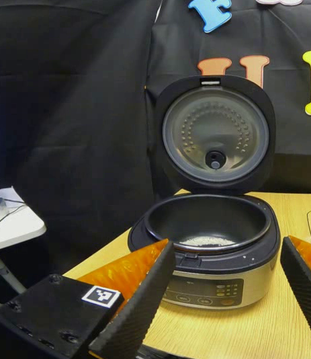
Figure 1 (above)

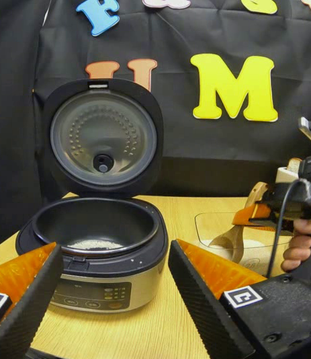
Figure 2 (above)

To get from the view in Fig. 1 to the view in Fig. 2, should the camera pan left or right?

right

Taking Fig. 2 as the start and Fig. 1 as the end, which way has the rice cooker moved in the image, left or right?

right

